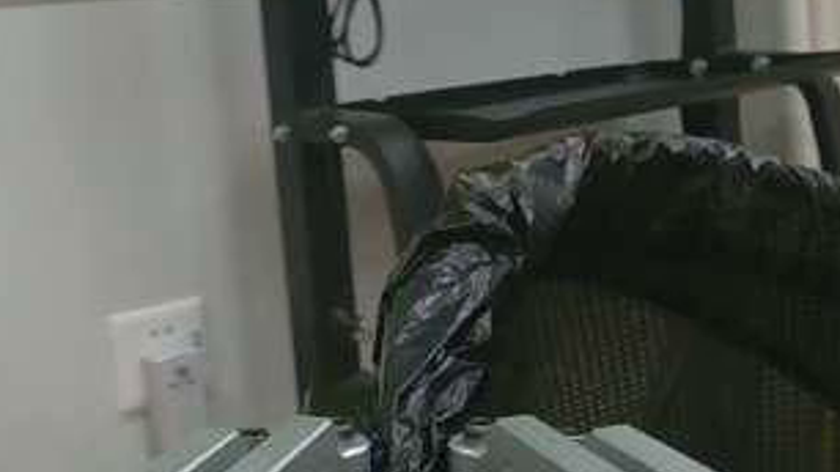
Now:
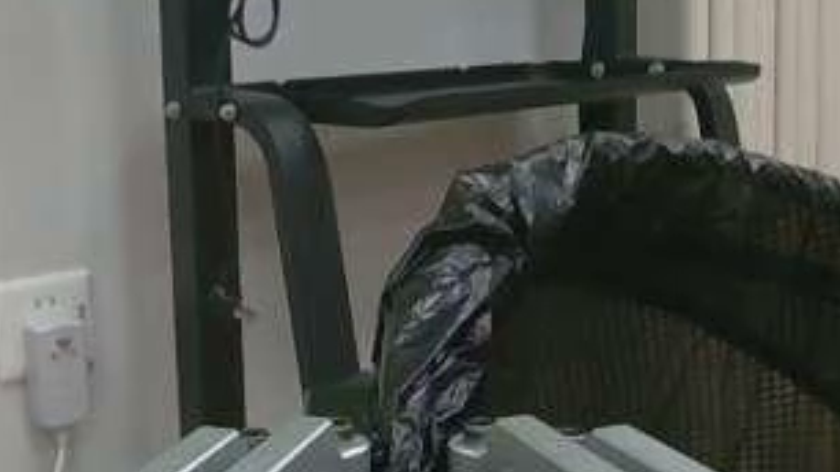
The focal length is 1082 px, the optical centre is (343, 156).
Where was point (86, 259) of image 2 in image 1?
[199, 286]
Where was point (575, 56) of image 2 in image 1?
[673, 55]
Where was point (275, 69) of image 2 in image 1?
[379, 87]
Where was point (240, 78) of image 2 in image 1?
[344, 97]
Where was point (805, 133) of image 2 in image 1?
out of view
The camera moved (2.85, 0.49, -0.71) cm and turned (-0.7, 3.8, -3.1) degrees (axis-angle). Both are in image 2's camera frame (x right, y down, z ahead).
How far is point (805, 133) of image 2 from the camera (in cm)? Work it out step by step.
Same point in image 1: out of view, so can't triangulate
Depth by eye ~ 131.5 cm
